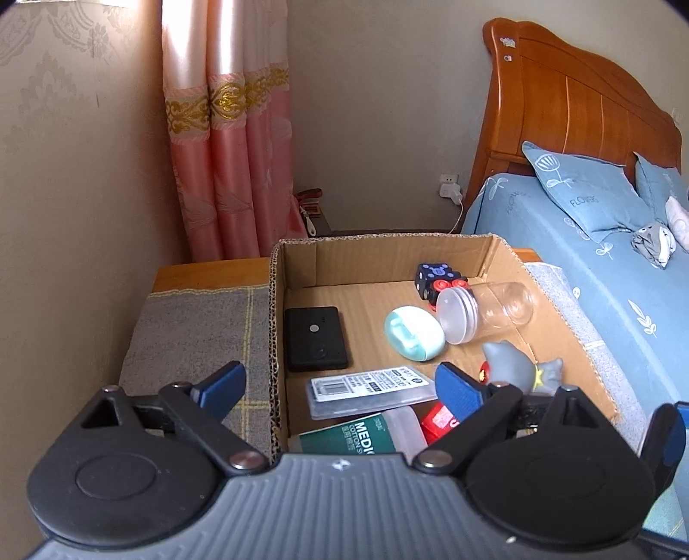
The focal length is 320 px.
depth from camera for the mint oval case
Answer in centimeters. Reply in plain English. The distance between the lens and the mint oval case is 28 centimetres.
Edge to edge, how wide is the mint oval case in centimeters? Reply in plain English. A grasp on the mint oval case requires a jaw opening of about 5 centimetres.
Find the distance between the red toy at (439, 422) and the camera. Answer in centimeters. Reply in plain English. The estimated depth of the red toy at (439, 422) from the camera is 20 centimetres.
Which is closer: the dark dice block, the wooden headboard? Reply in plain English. Between the dark dice block and the wooden headboard, the one closer to the camera is the dark dice block.
